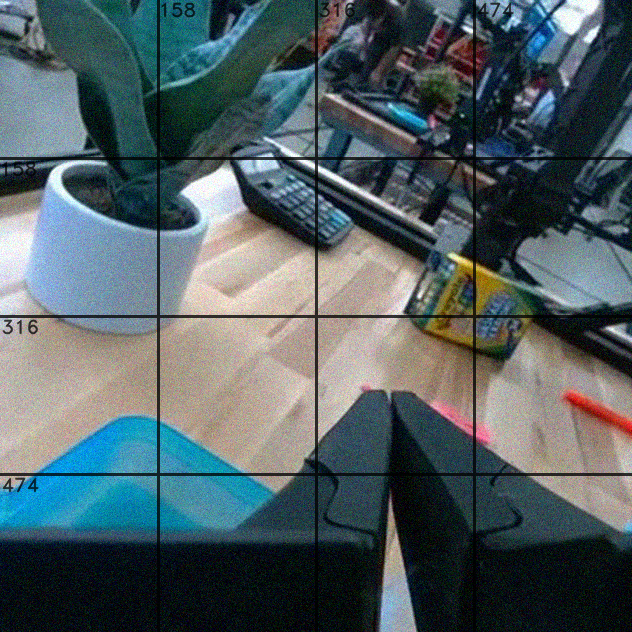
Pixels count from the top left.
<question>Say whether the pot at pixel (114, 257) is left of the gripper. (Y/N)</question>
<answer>Y</answer>
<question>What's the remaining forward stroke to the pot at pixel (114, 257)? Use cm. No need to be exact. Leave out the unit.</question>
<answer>22</answer>
